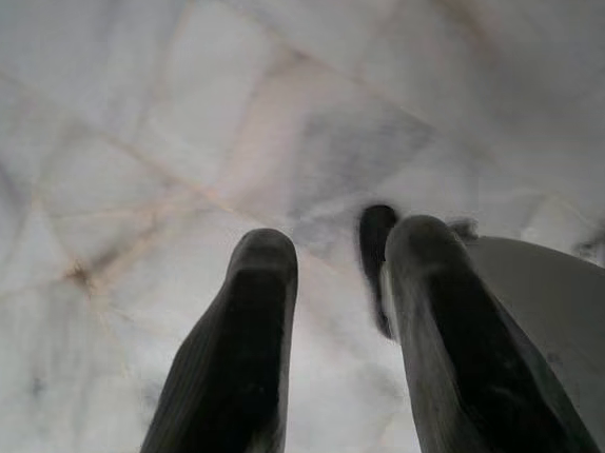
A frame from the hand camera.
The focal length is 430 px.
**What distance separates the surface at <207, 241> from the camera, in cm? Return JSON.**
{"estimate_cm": 63.0}

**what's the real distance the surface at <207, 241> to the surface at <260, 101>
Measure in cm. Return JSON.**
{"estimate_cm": 21.6}

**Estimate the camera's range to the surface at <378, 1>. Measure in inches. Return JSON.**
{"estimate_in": 23.0}

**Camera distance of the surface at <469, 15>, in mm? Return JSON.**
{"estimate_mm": 573}

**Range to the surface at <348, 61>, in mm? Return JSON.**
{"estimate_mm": 595}

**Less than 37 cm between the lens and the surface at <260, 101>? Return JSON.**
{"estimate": false}

